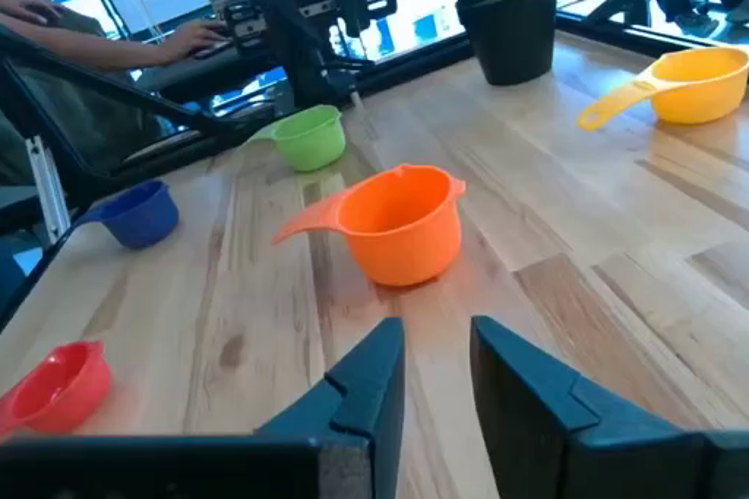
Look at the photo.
[request] Were the red measuring cup at <57, 397> and the yellow measuring cup at <707, 84> swapped, would the camera then see the yellow measuring cup at <707, 84> to the right or left of the red measuring cup at <57, 397>?
[reply] left
[request] If you sort the yellow measuring cup at <707, 84> and the orange cup at <392, 214> by x ascending, which is at index 0, the orange cup at <392, 214> or the yellow measuring cup at <707, 84>?
[reply] the orange cup
[request] Turn this photo 90° to the right: does the handle at <637, 91> end up below or above the orange cup at <392, 214>?
[reply] below
[request] After the red measuring cup at <57, 397> and the green plastic measuring cup at <307, 135> trade places, the red measuring cup at <57, 397> ends up on which side of where it started in the image, left or right?
[reply] right
[request] In a left-right mirrored copy of this photo, which side shows the handle at <637, 91>, right or left?
[reply] left
